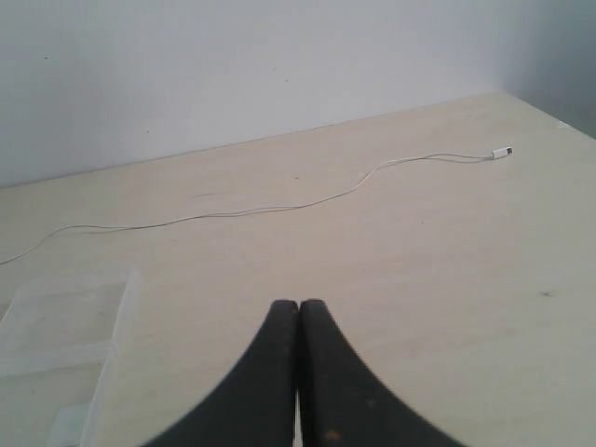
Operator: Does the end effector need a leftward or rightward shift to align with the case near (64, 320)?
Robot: left
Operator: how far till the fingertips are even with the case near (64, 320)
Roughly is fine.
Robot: ~25 centimetres
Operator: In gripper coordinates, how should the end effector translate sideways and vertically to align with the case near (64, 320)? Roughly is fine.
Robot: 20 centimetres to the left / 16 centimetres down
